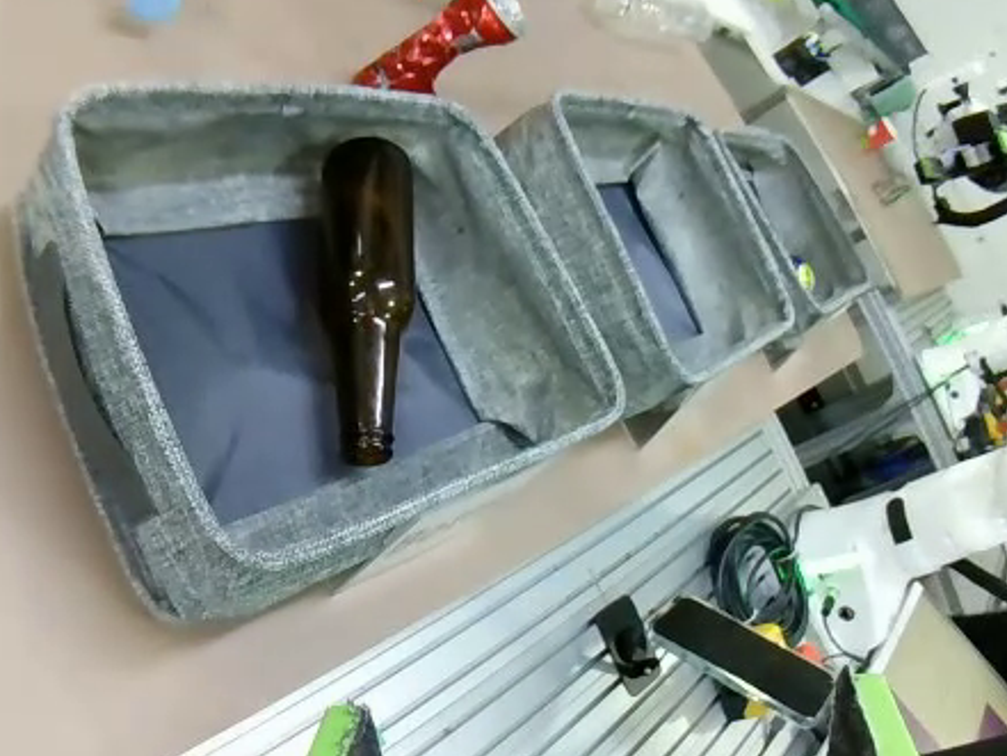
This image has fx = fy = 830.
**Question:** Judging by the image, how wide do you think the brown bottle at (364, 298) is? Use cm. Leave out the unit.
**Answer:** 5

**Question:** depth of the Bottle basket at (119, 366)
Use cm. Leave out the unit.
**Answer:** 29

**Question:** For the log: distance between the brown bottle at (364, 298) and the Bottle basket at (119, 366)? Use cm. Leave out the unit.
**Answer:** 16

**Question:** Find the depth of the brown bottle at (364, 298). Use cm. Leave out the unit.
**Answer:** 41

